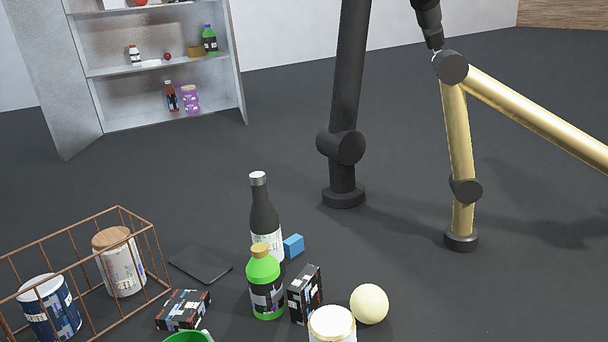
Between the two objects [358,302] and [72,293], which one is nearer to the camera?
[358,302]

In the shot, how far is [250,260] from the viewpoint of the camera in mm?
705

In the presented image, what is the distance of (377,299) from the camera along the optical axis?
0.668 metres

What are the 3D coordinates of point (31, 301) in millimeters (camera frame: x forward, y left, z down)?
(675, 458, 220)

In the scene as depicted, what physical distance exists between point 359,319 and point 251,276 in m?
0.199

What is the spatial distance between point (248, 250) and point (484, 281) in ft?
1.654

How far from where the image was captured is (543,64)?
7.781ft

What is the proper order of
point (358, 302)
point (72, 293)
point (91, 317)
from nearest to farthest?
point (358, 302) → point (91, 317) → point (72, 293)

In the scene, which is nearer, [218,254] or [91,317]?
[91,317]

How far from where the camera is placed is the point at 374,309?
663 mm

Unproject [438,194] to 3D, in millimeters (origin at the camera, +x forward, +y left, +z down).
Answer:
(1088, -365, 63)

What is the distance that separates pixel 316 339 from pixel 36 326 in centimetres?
51.0

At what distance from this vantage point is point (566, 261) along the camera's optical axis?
796mm

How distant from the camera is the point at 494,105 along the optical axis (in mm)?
716

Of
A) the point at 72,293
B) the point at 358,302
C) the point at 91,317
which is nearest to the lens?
the point at 358,302

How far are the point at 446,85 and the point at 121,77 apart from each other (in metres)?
1.811

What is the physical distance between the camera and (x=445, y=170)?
1215 millimetres

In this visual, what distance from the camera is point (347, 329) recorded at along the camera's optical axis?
0.535 m

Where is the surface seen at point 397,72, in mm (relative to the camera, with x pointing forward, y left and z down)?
(2546, -592, -622)

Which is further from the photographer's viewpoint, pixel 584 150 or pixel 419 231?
pixel 419 231

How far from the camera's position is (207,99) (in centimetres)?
226.2

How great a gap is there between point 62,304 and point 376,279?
580 mm

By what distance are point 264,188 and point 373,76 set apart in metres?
1.939
